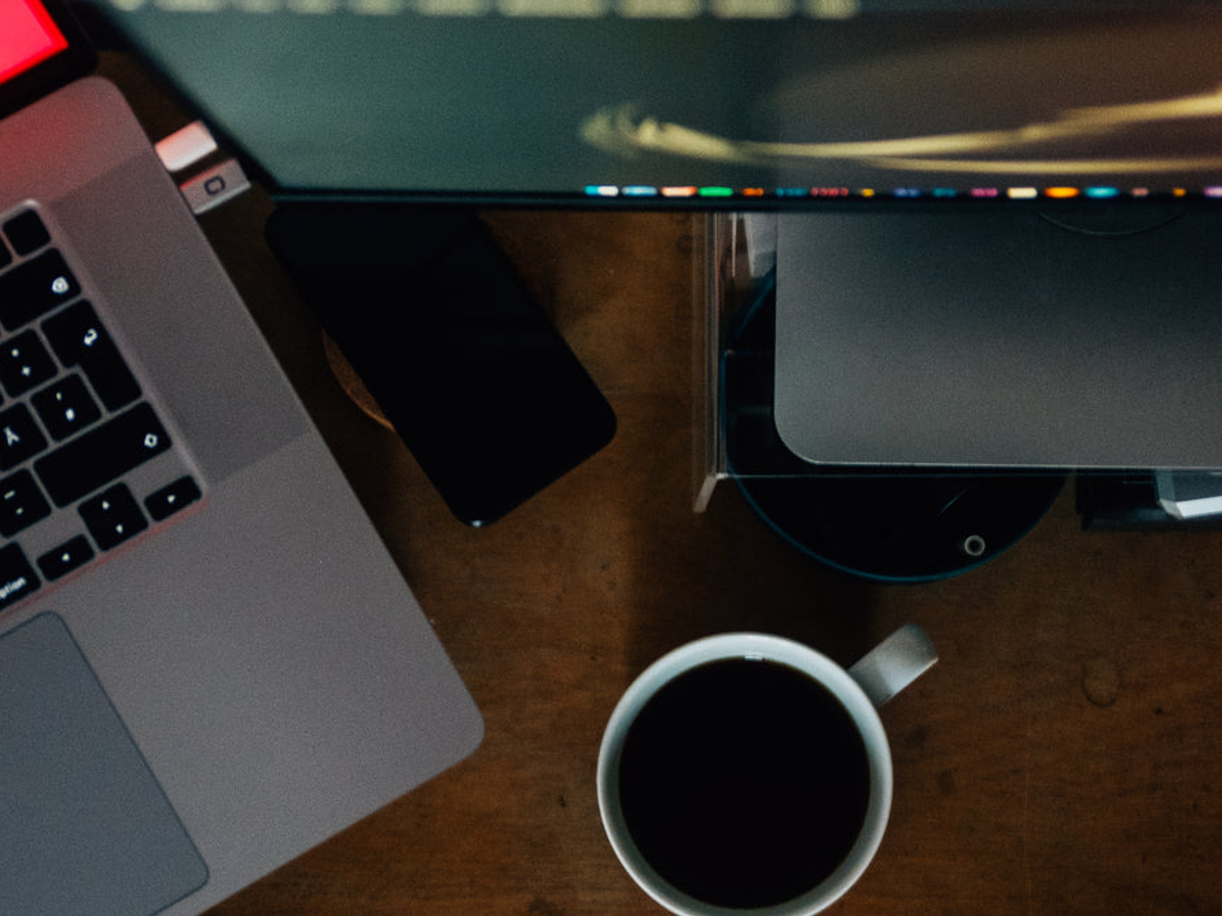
What is the longest measurement of the laptop key near (103, 456), in m? No need to be exact. Number only.
Answer: 0.04
Check whether the width of the black smartphone is under 0.05 meters.
Answer: no
Between the laptop key near (103, 456) and the black smartphone near (446, 349), what's the distance, in m? No need to be exact. Number only.
Answer: 0.13
How long is the black smartphone in actual size, in m? No need to be exact. Number only.
Answer: 0.13
What's the spatial distance between the white coffee mug near (751, 775) and the mug rim near (765, 655), in m? No need to be exact. Number only.
Answer: 0.04
